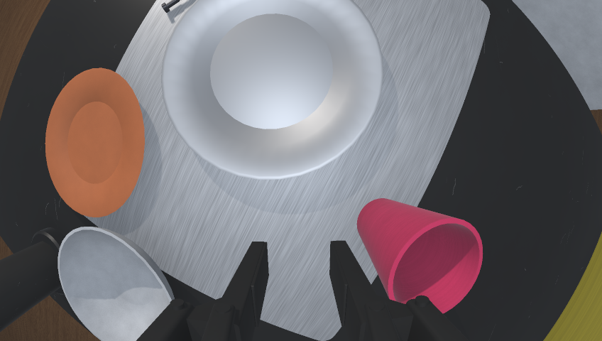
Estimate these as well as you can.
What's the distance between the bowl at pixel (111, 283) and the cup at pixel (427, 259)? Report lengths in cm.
about 33.1 centimeters
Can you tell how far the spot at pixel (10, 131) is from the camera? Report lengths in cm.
about 20.8 centimeters
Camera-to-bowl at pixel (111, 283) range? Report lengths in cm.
about 23.1 centimeters
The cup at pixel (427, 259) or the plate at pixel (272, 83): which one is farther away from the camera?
the plate
